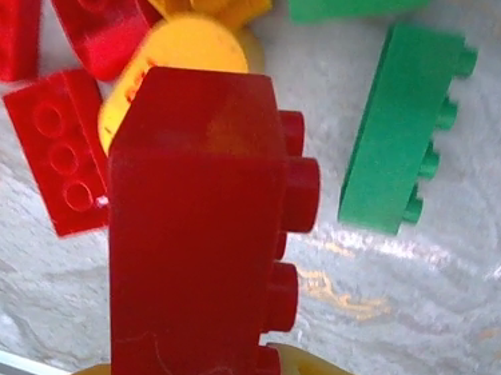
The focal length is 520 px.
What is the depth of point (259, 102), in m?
0.073
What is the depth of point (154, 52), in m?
0.172
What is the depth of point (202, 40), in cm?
16.6
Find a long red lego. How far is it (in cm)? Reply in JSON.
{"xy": [210, 176], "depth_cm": 5.6}
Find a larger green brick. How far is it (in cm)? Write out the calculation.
Position in the image: (409, 106)
Opposite edges: (376, 229), (436, 33)
Size in pixels = sqrt((436 - 376)^2 + (229 - 33)^2) = 205 px
True size: about 6.2 cm
Distance = focal length * true size / size in pixels = 520 * 6.2 / 205 = 15.7 cm
